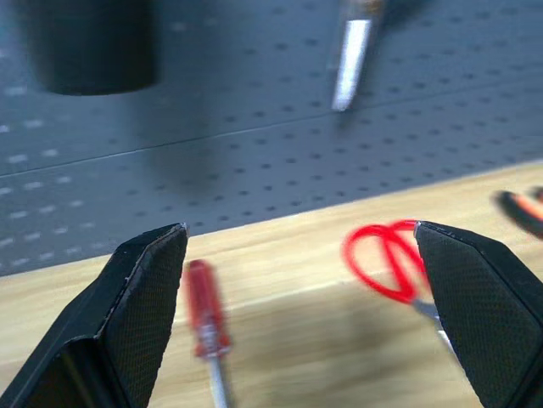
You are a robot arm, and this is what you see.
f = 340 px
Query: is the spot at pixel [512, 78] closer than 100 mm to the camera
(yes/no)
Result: no
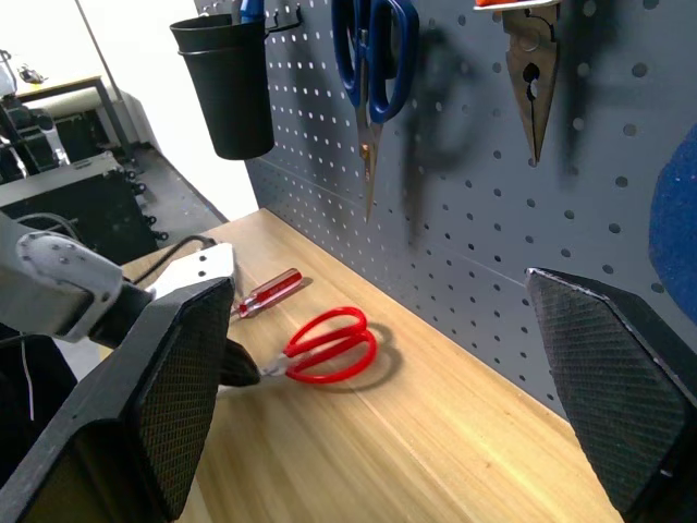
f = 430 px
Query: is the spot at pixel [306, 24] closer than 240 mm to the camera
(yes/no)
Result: no
